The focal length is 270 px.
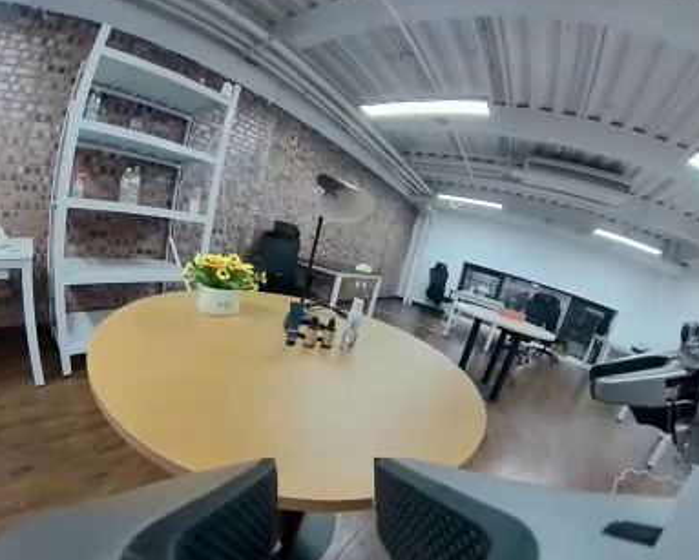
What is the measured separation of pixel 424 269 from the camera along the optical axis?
658.2 cm

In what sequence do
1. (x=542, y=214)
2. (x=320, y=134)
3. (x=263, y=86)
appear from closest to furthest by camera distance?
(x=263, y=86)
(x=320, y=134)
(x=542, y=214)

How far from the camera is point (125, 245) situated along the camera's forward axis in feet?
6.059

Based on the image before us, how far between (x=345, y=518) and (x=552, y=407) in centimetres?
293.7

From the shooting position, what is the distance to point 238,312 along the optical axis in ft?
2.682

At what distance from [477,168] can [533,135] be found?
1.758 meters

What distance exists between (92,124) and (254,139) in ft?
5.944

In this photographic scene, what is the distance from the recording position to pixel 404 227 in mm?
6474

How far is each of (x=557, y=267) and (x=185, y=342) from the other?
6500 millimetres

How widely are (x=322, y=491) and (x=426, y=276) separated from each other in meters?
6.560

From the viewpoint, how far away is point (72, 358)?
1.261m

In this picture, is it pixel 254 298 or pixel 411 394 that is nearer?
pixel 411 394

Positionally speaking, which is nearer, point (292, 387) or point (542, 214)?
point (292, 387)

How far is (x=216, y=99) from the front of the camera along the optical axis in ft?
5.398

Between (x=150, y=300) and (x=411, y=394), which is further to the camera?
(x=150, y=300)

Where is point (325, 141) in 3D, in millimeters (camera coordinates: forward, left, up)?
(3619, 293, 1899)

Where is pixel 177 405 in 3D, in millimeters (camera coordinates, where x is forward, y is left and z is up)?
(337, 256, -185)

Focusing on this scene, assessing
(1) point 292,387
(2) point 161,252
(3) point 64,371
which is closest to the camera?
(1) point 292,387

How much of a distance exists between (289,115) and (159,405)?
11.275ft

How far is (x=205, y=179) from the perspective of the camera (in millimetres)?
2342

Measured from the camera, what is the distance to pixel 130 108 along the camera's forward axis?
161.0cm

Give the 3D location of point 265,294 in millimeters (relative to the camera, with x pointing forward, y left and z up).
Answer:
(1131, 354, -57)

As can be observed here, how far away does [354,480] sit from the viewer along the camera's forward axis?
29.6cm
